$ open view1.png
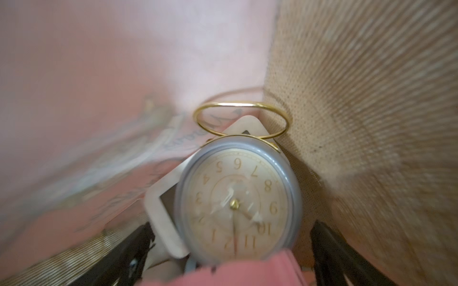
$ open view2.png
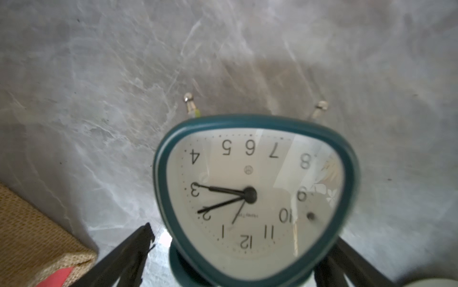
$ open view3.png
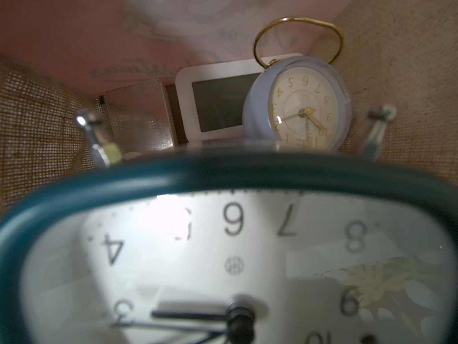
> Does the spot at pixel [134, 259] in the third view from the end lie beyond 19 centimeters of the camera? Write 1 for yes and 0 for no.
0
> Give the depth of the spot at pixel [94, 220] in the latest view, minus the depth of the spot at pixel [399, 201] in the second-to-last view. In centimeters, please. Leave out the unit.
-6
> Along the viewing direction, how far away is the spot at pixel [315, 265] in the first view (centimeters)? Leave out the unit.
9
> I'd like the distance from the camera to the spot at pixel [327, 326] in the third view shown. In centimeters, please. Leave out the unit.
6
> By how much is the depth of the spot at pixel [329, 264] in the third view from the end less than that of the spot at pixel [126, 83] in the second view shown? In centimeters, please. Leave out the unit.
4
